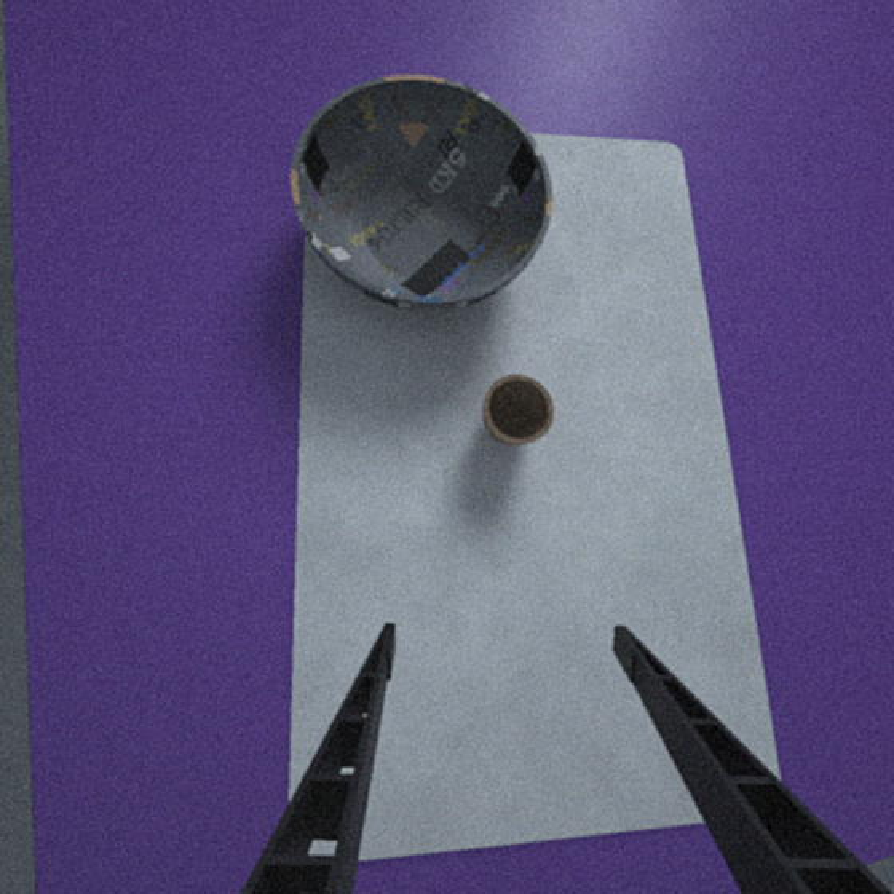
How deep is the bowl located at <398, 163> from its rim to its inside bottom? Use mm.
45
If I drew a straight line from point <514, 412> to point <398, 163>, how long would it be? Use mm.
202
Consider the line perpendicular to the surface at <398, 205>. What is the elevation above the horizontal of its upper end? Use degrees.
90
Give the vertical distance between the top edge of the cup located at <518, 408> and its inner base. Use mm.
32
